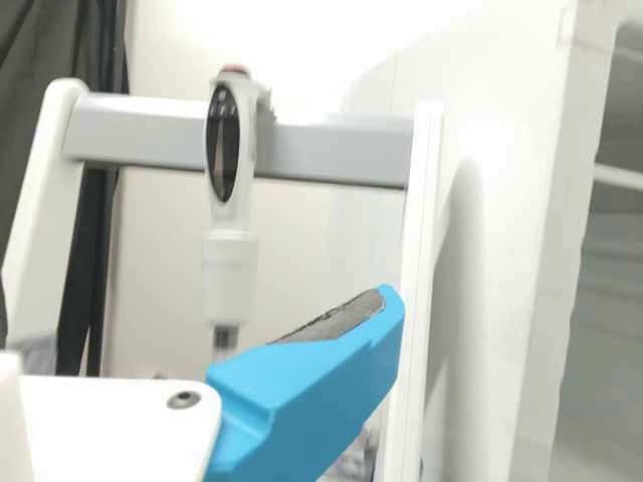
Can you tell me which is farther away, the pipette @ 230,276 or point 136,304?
point 136,304
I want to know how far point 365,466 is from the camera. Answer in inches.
13.3 in
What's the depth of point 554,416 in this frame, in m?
0.272 m
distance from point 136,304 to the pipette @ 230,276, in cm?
99.7 cm
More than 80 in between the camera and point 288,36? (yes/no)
no
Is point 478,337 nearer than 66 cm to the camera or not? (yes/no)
yes
